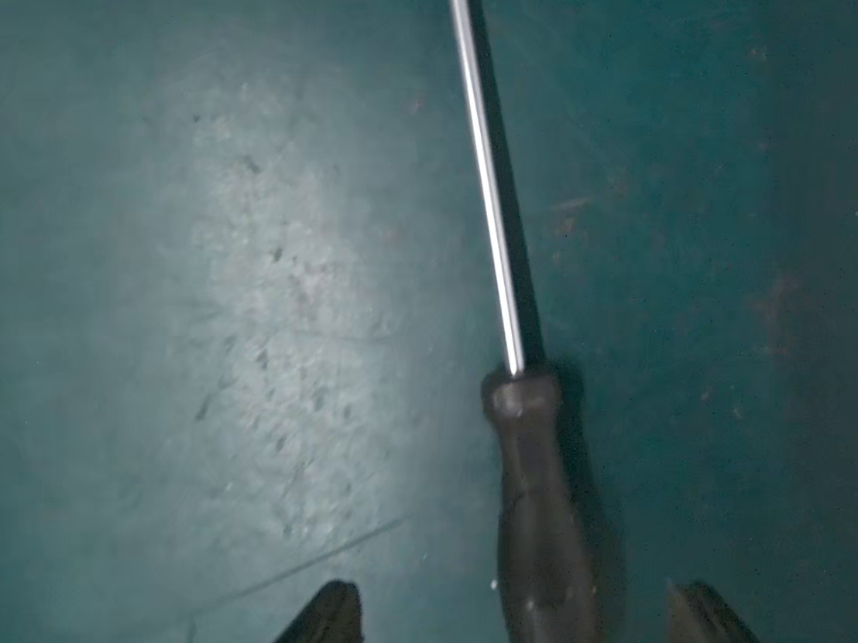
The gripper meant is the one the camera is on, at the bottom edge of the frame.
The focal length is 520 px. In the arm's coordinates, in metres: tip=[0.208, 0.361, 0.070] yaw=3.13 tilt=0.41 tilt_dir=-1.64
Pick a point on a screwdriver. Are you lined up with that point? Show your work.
Screwdriver: pixel (548, 602)
Where the gripper would land: (507, 511)
Offset right in the picture ≈ 0.011 m
Offset up in the picture ≈ -0.021 m
Picture right, in the arm's axes = (cos(yaw), sin(yaw)) = (cos(3.13), sin(3.13)) = (-1.000, 0.012)
Picture up, in the arm's axes = (-sin(yaw), cos(yaw)) = (-0.012, -1.000)
Move = offset right * picture right + offset up * picture up = 0.011 * (-1.000, 0.012) + (-0.021) * (-0.012, -1.000) = (-0.011, 0.021) m
New position = tip + move = (0.208, 0.361) + (-0.011, 0.021) = (0.197, 0.382) m
Distance to move = sqrt((-0.011)^2 + 0.021^2) = 0.024 m
Lined up (within 0.02 m)? 0.024 >= 0.02, so no
